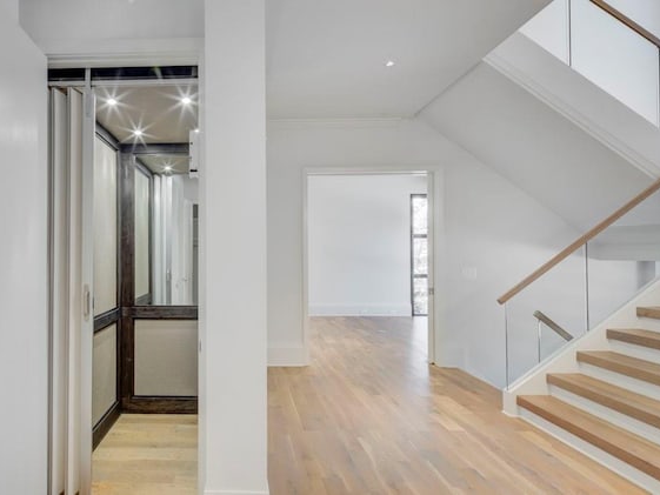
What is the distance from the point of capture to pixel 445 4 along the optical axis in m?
2.50

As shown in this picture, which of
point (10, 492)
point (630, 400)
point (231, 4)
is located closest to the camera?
point (10, 492)

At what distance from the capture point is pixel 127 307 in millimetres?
3237

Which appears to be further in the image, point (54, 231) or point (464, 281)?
point (464, 281)

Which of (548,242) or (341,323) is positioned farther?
(341,323)

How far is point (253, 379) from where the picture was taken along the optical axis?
190cm

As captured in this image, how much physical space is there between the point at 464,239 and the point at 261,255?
3366mm

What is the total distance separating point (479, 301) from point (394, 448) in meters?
2.50

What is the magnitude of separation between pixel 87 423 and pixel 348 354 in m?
3.44

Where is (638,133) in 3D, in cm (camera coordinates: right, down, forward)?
(255, -94, 332)

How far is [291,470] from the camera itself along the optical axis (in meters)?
2.43

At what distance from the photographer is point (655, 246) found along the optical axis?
11.4 ft

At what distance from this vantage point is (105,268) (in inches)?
115

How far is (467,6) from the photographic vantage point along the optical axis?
8.30 ft

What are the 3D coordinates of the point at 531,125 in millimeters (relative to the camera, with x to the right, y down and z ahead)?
(1846, -1121, 3722)

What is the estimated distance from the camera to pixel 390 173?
4.72 m

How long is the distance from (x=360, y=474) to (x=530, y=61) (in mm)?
3314

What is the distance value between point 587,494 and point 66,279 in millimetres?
2922

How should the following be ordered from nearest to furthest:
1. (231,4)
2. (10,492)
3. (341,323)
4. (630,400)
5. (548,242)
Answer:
(10,492) < (231,4) < (630,400) < (548,242) < (341,323)

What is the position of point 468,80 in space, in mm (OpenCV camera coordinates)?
(1246, -1495, 3656)

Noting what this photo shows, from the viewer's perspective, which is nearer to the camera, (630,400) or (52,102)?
(52,102)

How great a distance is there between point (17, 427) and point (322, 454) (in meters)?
1.67

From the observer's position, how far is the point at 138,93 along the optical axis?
8.39 ft
